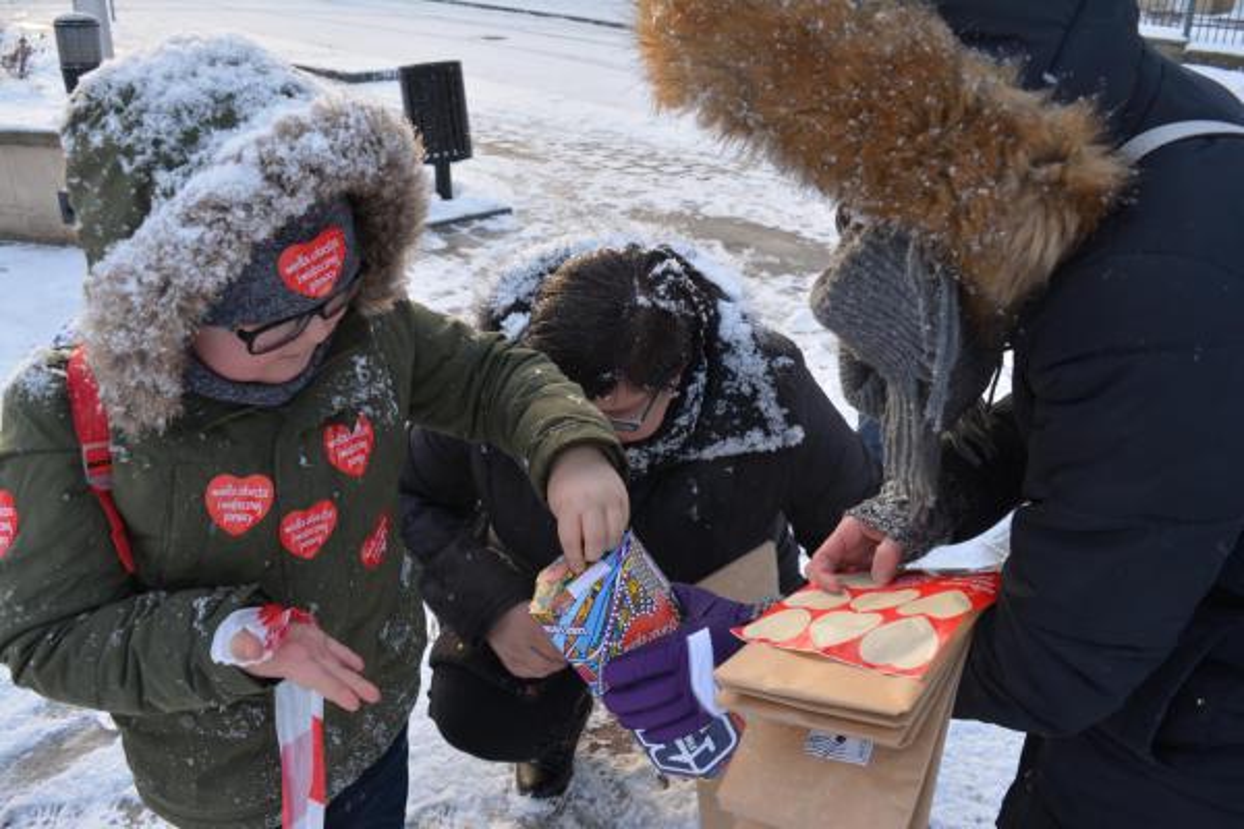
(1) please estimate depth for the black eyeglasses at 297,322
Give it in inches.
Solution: 56.3 in
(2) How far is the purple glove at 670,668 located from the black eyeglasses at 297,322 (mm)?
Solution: 466 mm
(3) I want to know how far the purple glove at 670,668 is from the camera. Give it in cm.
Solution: 153.8 cm
